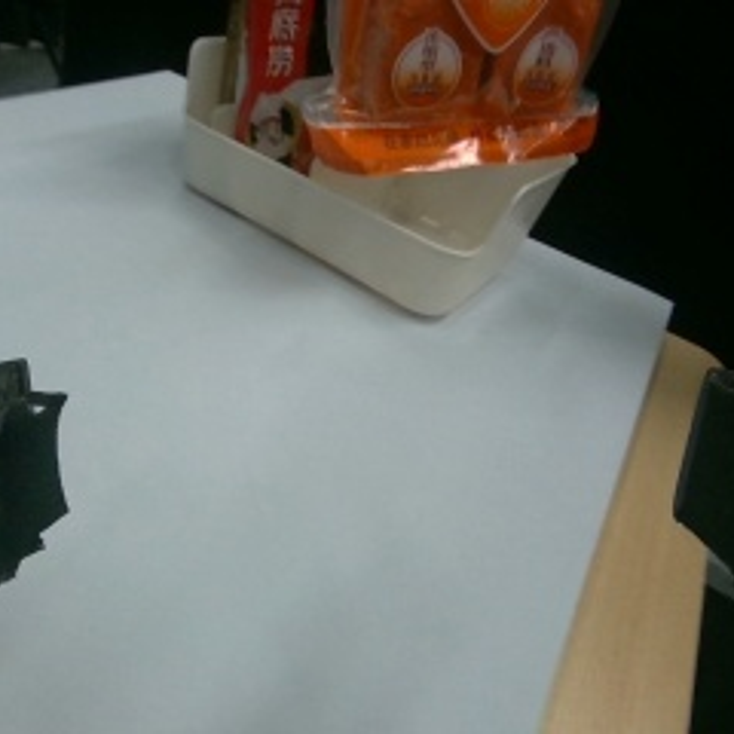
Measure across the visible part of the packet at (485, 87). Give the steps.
Real size ≈ 13.1 cm
Endpoints: (334, 87), (579, 87)
Size in pixels = 579 − 334 = 245 px
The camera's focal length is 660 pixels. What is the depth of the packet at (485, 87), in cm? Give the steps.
Depth = focal length × real size / size in pixels = 660 × 13.1 / 245 = 35.3 cm
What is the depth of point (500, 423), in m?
0.340
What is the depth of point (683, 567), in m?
0.318
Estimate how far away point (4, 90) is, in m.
2.089
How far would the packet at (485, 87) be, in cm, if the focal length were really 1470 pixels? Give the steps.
Depth = focal length × real size / size in pixels = 1470 × 13.1 / 245 = 78.6 cm
